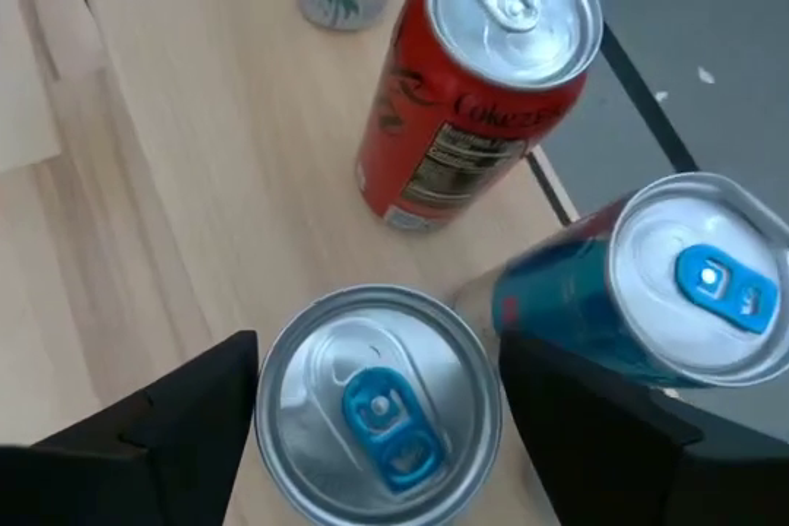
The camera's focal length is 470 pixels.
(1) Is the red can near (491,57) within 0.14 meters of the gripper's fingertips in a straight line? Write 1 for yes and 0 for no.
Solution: 1
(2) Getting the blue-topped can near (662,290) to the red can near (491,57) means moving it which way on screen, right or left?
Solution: left
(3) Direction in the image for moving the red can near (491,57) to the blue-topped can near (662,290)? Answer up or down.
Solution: down
